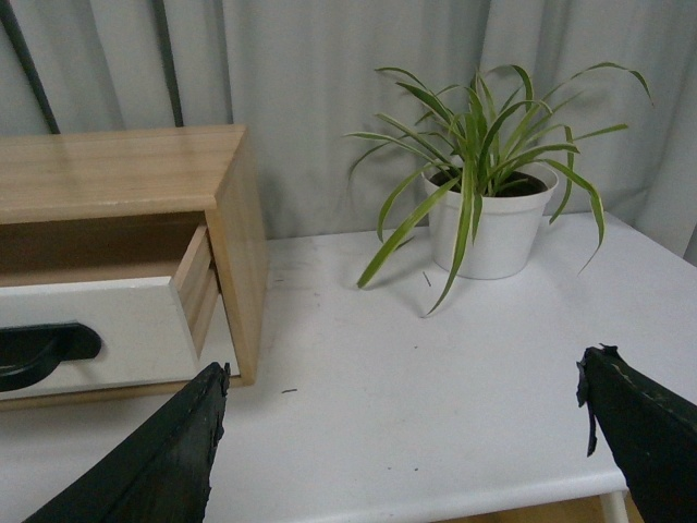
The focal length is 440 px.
- Which sits closer to the camera, the spot at column 639, row 110 or the spot at column 162, row 187, in this frame? Return JSON.
- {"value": "spot at column 162, row 187"}
- Work out how far the spot at column 162, row 187 is from the spot at column 126, row 401. Use cm. Return JSON.
- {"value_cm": 22.8}
- Could you check if the spot at column 375, row 269 is closer to the camera than 100 cm? Return JSON.
- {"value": true}
- Depth check: which is nearer the camera, the spot at column 227, row 227 or the spot at column 126, row 401? Return JSON.
- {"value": "spot at column 227, row 227"}
- From where this photo was taken, how far away is the spot at column 282, row 167 (cm)? Return JSON.
- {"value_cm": 65.5}
- depth from camera for the spot at column 224, row 474
Use cm. Return JSON.
- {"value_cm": 36.9}
- what's the real distance the spot at column 375, row 269 to the spot at column 224, row 474
Use cm. Return JSON.
- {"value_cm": 29.6}
